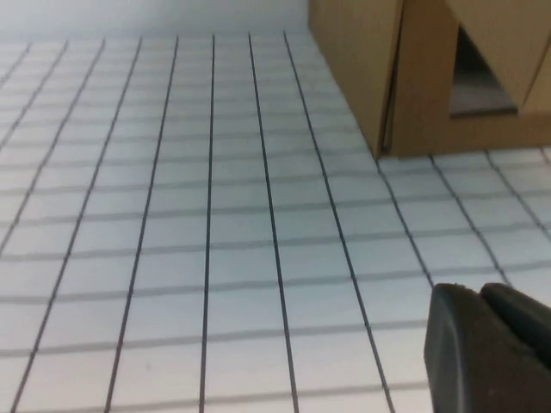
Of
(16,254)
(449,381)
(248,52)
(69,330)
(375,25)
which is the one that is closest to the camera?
(449,381)

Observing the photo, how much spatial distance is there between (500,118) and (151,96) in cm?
34.5

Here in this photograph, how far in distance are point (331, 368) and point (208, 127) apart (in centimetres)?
29.2

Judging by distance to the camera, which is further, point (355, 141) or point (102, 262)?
point (355, 141)

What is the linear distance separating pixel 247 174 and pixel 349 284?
14.8 centimetres

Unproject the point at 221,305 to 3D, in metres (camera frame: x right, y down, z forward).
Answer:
(-0.034, 0.058, 0.321)

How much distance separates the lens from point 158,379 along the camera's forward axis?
0.280 meters

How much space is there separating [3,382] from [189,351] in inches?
3.88

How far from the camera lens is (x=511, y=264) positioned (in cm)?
34.5

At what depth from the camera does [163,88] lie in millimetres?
578

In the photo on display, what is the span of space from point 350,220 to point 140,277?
15.4cm

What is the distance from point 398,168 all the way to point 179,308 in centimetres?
22.2

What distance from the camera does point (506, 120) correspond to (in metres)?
0.436

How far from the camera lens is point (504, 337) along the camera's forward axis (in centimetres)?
9.2

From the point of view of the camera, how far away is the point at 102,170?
1.463ft

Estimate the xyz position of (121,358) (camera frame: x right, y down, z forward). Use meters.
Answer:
(-0.086, 0.081, 0.292)

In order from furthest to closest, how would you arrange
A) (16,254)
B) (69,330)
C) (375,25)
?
(375,25) → (16,254) → (69,330)

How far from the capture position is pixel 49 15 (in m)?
0.681

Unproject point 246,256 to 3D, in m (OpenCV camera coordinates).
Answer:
(-0.021, 0.031, 0.356)

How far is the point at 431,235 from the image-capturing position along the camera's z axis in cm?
37.0

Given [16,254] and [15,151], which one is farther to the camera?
[15,151]

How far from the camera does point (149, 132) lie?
49.8 centimetres

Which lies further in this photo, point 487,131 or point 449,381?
point 487,131
